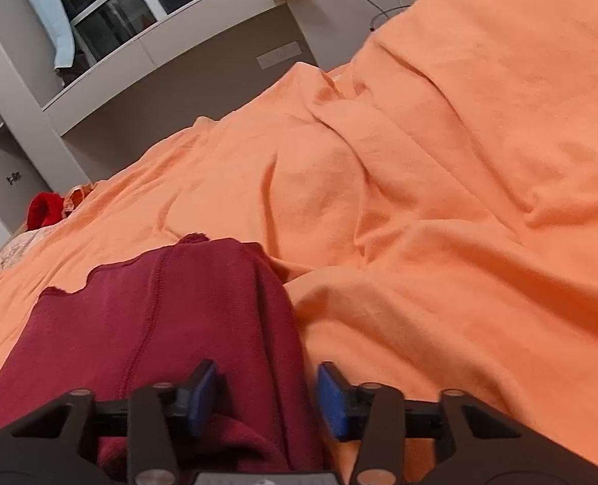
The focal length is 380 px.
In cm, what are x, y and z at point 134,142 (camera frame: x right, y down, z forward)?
(-107.9, -69.1, 228.6)

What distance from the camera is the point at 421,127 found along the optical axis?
0.28 meters

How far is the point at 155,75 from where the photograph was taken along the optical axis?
2.05 meters

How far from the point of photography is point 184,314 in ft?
0.54

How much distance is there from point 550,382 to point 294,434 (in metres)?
0.10

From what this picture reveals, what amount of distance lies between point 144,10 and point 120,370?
2.64 meters

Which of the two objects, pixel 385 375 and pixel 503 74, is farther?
pixel 503 74

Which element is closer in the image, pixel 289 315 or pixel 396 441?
pixel 396 441

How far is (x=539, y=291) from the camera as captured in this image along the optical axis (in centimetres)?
13.4

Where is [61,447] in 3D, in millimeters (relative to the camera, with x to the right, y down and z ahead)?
(-47, 40, 56)

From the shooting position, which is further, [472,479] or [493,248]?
[493,248]

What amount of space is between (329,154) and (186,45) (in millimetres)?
1601

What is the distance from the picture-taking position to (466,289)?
163mm

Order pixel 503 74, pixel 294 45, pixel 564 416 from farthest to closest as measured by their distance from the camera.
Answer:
pixel 294 45, pixel 503 74, pixel 564 416

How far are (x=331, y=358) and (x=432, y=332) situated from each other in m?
0.05

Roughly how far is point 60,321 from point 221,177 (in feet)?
0.91

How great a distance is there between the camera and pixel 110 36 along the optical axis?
2.08 m

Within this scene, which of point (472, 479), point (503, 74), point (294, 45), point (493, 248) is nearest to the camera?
point (472, 479)

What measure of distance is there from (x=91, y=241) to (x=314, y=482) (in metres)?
0.53

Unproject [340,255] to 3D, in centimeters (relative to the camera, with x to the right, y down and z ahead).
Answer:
(2.8, 0.9, 25.9)

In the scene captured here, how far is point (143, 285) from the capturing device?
196 mm

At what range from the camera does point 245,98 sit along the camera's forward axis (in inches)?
85.78

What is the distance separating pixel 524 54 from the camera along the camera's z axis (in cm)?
23.9
